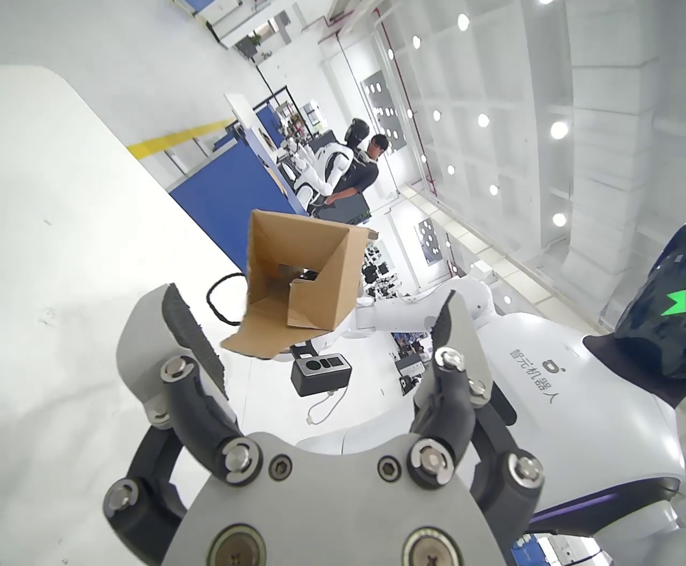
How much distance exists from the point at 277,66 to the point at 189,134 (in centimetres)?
431.7

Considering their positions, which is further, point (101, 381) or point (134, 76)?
point (134, 76)

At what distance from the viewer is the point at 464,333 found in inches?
3.88

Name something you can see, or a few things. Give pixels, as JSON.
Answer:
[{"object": "carton", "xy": [299, 279]}]

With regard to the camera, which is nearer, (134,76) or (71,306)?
(71,306)

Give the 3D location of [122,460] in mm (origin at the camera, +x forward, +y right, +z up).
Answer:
(276, -244, -197)

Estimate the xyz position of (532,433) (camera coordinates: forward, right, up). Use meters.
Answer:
(0.281, 0.229, -0.165)

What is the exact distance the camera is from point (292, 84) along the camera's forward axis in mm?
5441

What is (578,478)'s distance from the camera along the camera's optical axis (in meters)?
0.244

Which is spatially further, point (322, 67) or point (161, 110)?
point (322, 67)

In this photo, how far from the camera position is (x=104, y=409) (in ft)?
0.933

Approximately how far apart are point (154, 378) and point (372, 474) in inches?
2.76

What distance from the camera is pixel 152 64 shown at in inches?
91.63

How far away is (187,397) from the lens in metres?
0.071

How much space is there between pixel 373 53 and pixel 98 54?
18.827 feet

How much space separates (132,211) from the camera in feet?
1.515

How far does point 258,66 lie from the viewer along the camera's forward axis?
5.231 metres

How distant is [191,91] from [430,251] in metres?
5.435
